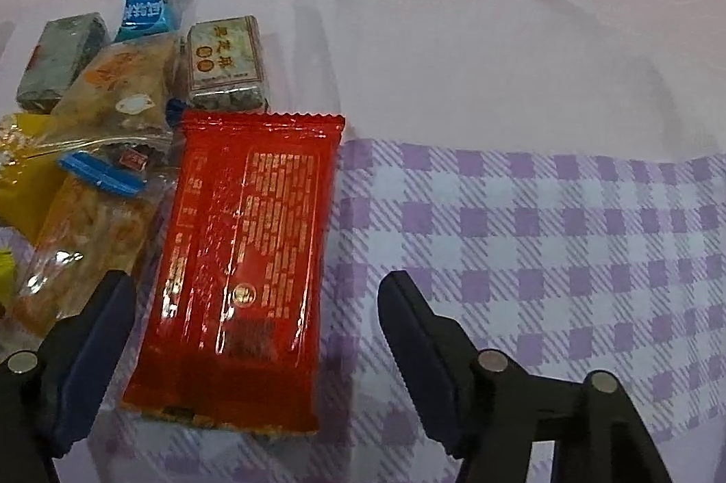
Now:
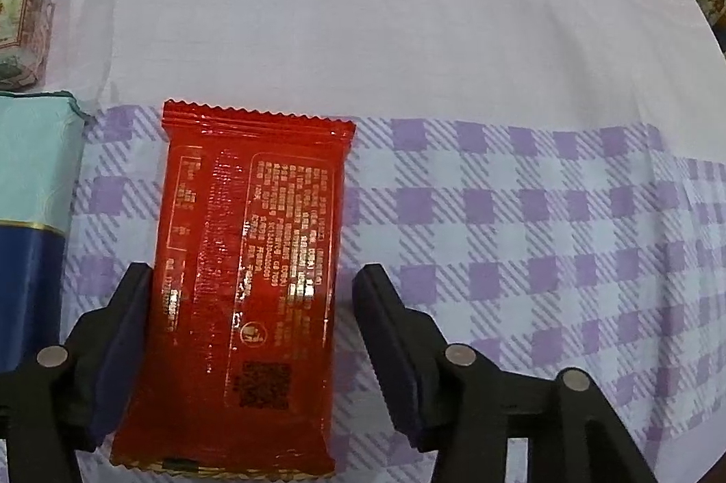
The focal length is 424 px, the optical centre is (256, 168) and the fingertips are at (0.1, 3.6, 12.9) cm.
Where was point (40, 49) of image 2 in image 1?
[268, 86]
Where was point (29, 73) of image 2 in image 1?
[265, 106]
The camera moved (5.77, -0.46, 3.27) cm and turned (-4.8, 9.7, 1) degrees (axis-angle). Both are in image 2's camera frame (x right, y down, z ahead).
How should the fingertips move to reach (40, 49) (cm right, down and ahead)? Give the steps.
Match in image 1: (268, 86)
Lens distortion: too large to triangulate
Depth ≈ 14.4 cm
Right of the camera ≈ -8.4 cm
Down from the camera ≈ -4.6 cm
From the fingertips = (right, down, depth) − fingertips = (-8.4, -4.6, 14.4) − (0.1, 3.6, 12.9) = (-8.5, -8.2, 1.5) cm
If I closed now, would that point be between the fingertips? no
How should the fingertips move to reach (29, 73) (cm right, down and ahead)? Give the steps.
Match in image 1: (265, 106)
Lens distortion: too large to triangulate
Depth ≈ 13.8 cm
Right of the camera ≈ -8.4 cm
Down from the camera ≈ -3.5 cm
From the fingertips = (right, down, depth) − fingertips = (-8.4, -3.5, 13.8) − (0.1, 3.6, 12.9) = (-8.5, -7.1, 0.9) cm
If I closed now, would that point be between the fingertips? no
